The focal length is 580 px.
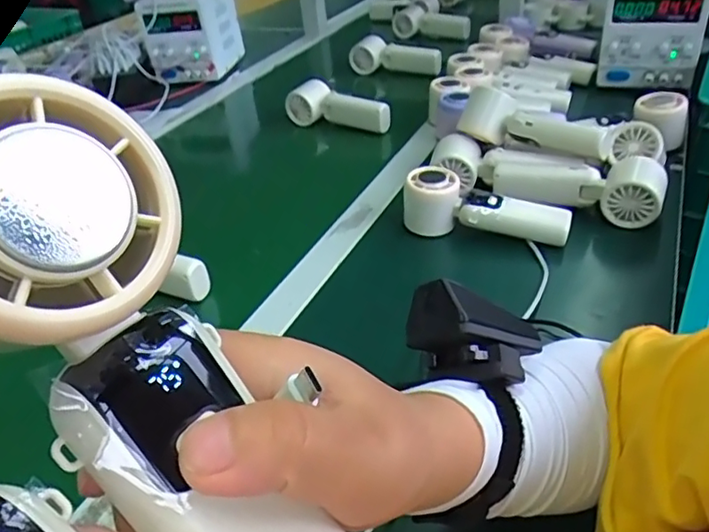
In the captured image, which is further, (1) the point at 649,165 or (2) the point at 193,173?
(2) the point at 193,173

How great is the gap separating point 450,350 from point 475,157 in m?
0.449

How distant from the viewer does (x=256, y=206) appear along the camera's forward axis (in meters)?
1.003

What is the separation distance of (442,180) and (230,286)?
0.614m

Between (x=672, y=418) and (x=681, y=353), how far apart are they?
0.037m

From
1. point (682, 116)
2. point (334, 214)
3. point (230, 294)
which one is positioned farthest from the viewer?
point (230, 294)

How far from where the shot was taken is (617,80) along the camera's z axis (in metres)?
0.871

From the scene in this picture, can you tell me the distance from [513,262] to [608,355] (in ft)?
0.862

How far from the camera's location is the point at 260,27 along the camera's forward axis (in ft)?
5.011

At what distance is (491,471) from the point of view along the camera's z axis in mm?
231

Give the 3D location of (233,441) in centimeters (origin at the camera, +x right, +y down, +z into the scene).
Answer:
(-2.8, 4.1, 13.5)

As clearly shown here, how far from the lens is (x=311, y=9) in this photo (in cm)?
138.0

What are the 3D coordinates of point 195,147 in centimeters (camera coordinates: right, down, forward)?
(-32.0, -23.9, 116.9)

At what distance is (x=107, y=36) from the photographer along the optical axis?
3.473ft

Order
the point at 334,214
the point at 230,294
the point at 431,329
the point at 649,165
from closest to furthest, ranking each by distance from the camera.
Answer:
the point at 431,329 → the point at 649,165 → the point at 334,214 → the point at 230,294

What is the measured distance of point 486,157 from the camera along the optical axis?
0.658m

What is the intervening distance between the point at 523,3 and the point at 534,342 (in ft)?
4.344

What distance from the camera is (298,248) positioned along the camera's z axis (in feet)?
3.413

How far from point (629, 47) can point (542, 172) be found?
30.2 cm

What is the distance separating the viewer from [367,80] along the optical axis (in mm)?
1140

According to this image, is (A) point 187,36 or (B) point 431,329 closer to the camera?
(B) point 431,329

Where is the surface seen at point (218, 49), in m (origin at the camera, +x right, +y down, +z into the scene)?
(-0.269, -0.427, 1.143)

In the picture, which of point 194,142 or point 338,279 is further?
point 194,142
